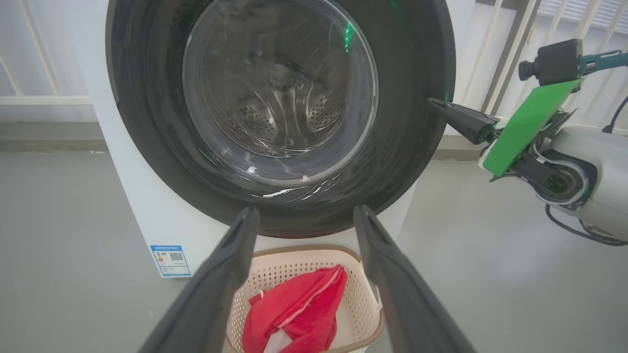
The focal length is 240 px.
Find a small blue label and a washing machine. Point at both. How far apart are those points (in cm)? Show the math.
Small blue label: pixel (169, 255), depth ~ 56.9 cm
Washing machine: pixel (260, 94), depth ~ 44.1 cm
Difference across the image ~ 41.8 cm
Depth difference = 56.9 - 44.1 = 12.8 cm
Total distance = sqrt(difference across the image**2 + depth difference**2) = sqrt(41.8**2 + 12.8**2) = 43.7 cm
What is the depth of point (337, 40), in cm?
37.8
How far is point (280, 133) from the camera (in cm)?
48.3
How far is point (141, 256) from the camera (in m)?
0.692
